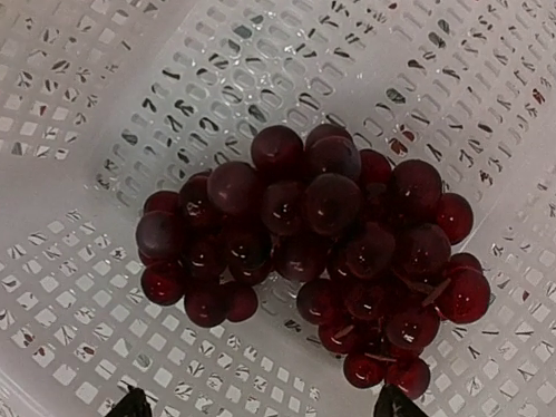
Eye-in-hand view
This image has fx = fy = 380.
| pixel (147, 166) depth value (millimetres) | 185 |
| estimated depth of pixel (327, 209) (millimetres) | 127 |
| distance from camera to pixel (348, 408) (millimetres) | 172 |
